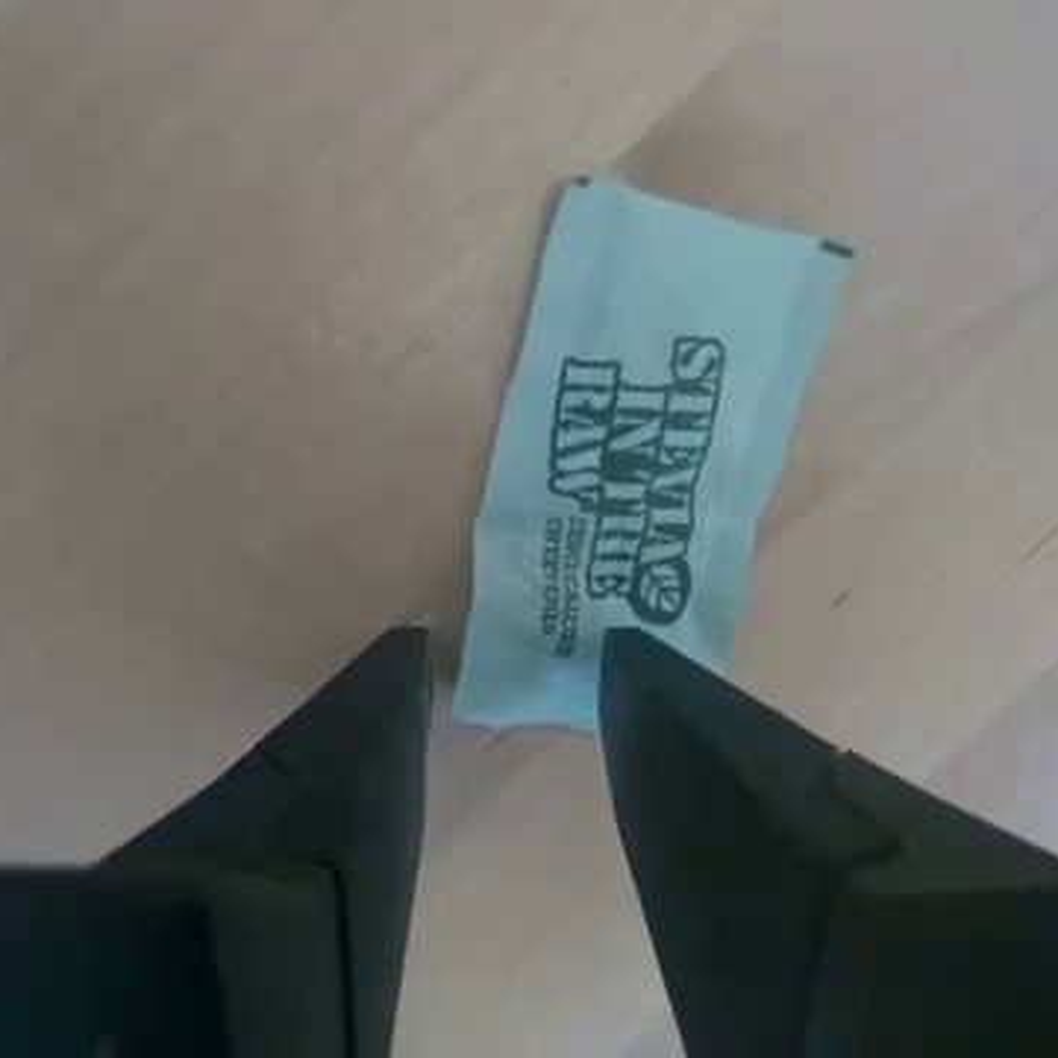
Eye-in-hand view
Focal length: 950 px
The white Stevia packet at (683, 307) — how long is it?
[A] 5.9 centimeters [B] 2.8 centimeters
A
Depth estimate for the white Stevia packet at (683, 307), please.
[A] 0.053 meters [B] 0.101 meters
B
